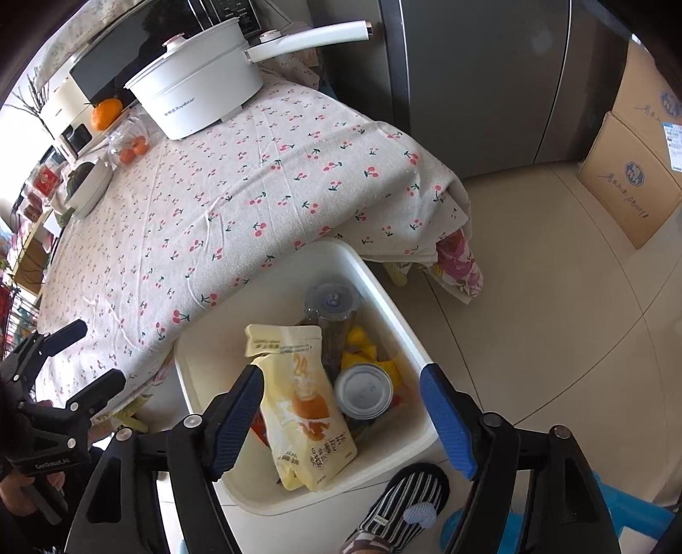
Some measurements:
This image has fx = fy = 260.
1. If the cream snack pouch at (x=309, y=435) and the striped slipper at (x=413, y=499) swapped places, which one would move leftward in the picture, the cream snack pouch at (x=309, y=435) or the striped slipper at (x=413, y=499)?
the striped slipper
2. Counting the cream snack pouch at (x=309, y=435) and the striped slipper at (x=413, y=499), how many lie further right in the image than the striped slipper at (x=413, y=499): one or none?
none
